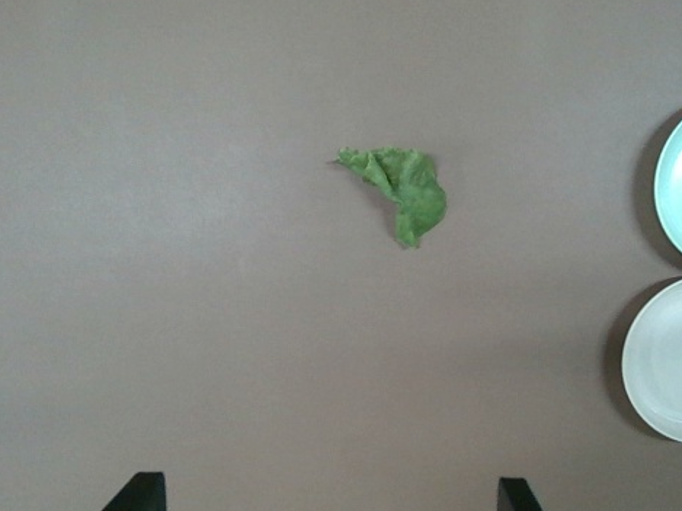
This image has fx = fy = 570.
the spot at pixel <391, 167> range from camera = 60.9cm
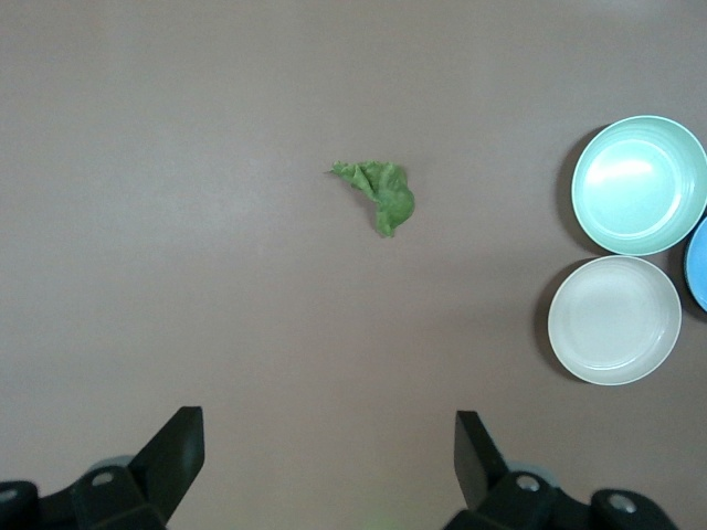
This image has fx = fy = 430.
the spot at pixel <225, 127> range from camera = 62.5cm
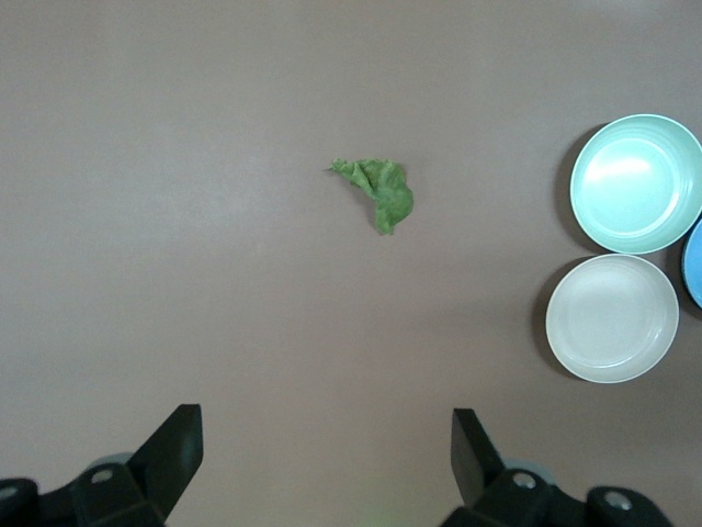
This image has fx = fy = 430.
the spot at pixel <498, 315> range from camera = 65.5cm
